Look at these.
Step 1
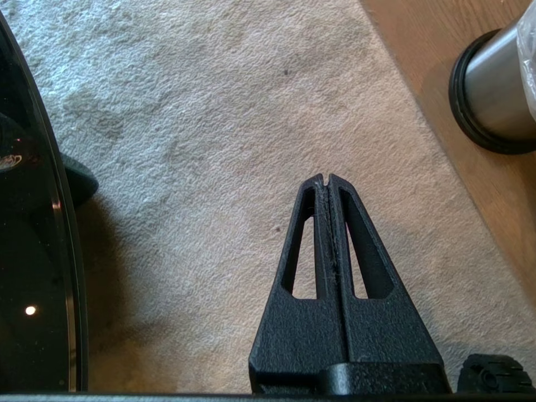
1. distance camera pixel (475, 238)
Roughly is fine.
about 0.64 m
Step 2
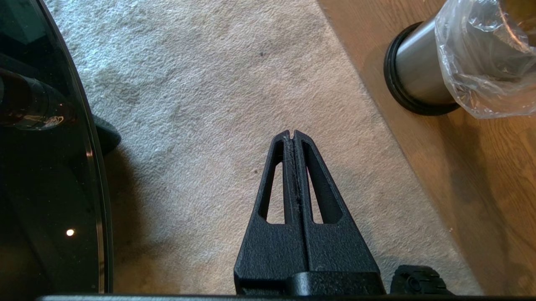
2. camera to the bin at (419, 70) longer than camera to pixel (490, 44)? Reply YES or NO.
YES
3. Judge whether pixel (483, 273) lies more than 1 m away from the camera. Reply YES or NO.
NO
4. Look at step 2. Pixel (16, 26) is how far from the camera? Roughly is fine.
about 0.21 m
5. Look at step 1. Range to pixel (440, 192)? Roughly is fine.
about 0.64 m
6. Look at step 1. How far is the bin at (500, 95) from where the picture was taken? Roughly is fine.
about 0.55 m
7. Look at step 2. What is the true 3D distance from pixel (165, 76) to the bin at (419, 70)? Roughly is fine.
about 0.58 m
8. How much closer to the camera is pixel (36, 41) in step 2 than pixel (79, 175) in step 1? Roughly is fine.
0.38 m
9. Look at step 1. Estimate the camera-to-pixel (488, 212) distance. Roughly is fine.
about 0.64 m
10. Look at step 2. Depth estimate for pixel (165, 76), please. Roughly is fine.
about 0.66 m
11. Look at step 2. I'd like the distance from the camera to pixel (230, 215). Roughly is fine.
about 0.65 m
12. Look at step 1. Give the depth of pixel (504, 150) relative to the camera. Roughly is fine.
about 0.63 m
